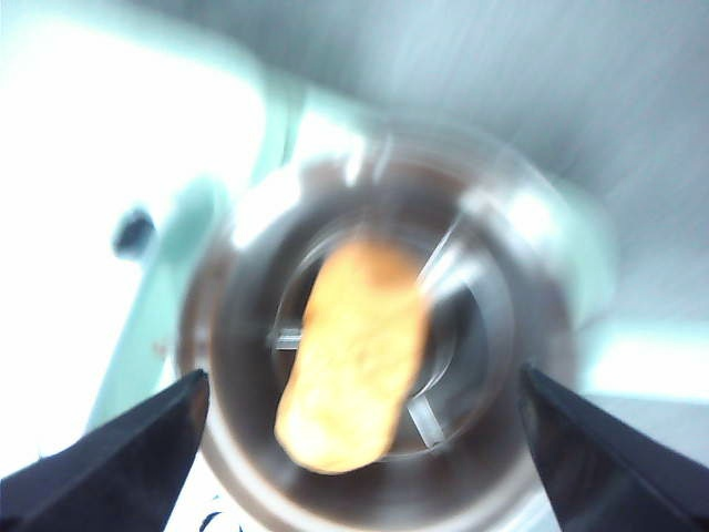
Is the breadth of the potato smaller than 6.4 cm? Yes.
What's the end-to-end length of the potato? 9.7 cm.
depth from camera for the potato 19.3 cm.
